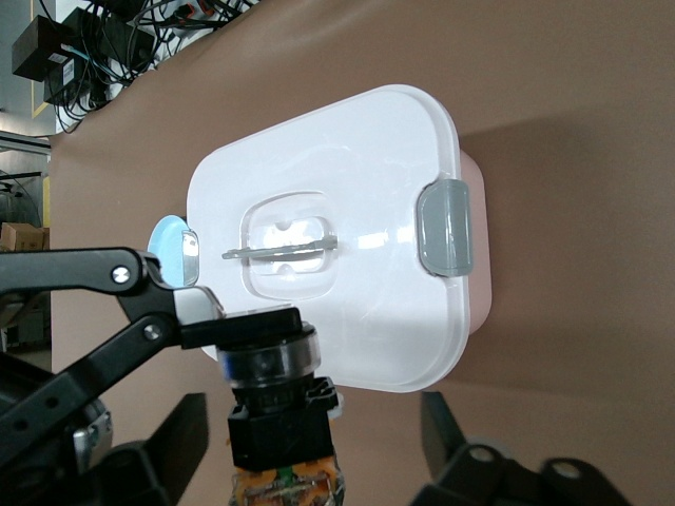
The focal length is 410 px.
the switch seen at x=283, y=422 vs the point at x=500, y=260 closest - the switch seen at x=283, y=422
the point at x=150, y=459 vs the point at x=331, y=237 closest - the point at x=150, y=459
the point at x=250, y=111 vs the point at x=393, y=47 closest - the point at x=393, y=47
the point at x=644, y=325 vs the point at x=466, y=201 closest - the point at x=466, y=201
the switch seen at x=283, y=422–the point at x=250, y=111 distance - 59 cm
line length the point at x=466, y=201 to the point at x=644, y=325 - 20 cm
